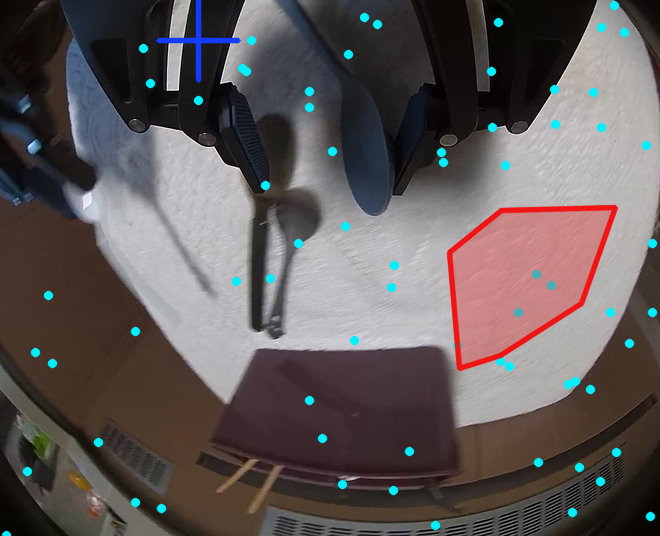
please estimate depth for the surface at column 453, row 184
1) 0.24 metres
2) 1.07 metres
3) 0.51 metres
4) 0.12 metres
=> 4) 0.12 metres
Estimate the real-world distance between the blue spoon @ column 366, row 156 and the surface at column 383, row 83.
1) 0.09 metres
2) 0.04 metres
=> 2) 0.04 metres
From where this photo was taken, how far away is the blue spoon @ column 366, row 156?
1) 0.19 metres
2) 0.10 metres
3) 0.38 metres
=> 2) 0.10 metres
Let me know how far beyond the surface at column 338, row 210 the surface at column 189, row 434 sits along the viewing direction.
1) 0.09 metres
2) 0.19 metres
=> 2) 0.19 metres
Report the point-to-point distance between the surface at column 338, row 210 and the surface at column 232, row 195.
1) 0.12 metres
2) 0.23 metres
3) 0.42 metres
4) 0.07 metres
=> 4) 0.07 metres
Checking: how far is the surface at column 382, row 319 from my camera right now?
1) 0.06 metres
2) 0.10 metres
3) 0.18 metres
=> 3) 0.18 metres
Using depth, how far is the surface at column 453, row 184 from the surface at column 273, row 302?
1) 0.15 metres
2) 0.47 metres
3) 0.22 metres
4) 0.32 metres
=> 1) 0.15 metres
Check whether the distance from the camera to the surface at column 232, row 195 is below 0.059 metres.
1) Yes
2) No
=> 2) No
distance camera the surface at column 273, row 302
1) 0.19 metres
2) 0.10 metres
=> 1) 0.19 metres
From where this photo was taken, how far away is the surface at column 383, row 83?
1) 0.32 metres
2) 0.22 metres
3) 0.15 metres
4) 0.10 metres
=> 4) 0.10 metres
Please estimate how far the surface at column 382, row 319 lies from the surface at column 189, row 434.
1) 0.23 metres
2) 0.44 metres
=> 2) 0.44 metres
